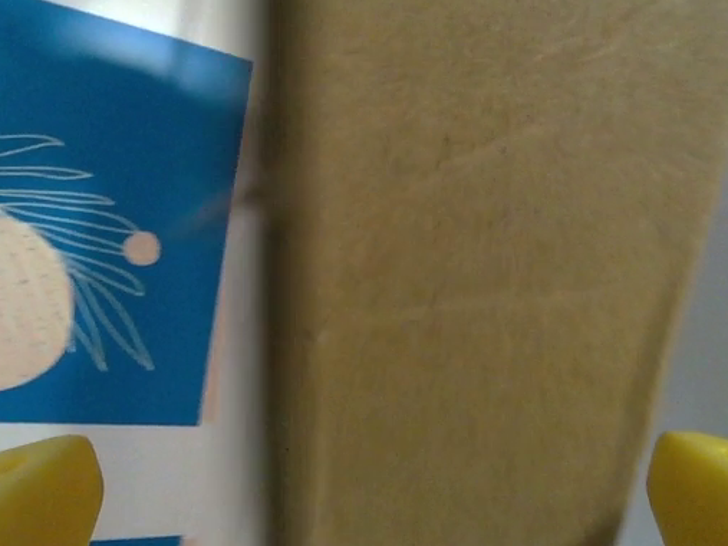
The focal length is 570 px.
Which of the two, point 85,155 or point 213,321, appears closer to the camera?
point 85,155

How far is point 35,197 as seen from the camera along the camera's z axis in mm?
557

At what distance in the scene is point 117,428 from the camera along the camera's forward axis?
0.608 metres

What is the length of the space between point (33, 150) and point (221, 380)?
31.0 centimetres

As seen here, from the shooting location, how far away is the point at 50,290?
57.0cm

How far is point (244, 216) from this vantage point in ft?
2.108

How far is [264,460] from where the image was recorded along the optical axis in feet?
2.215

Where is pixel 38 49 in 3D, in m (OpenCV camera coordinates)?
(-0.323, -0.221, 0.545)

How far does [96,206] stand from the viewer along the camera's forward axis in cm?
58.1

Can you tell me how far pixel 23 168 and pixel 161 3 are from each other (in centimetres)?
22.3

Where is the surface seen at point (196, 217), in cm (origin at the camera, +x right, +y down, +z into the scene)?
(-18.5, -6.1, 62.1)

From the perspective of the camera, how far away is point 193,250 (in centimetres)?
62.3

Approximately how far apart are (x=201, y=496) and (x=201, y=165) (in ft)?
1.228

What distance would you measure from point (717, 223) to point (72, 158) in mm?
562

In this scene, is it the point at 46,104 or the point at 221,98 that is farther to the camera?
the point at 221,98

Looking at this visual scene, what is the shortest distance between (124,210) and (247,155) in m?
0.145

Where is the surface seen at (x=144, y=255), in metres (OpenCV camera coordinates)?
(-0.236, -0.019, 0.604)

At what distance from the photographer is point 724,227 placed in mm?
256

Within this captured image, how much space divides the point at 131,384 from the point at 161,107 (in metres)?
0.299

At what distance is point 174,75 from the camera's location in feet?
1.963

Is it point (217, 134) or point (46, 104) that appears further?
point (217, 134)
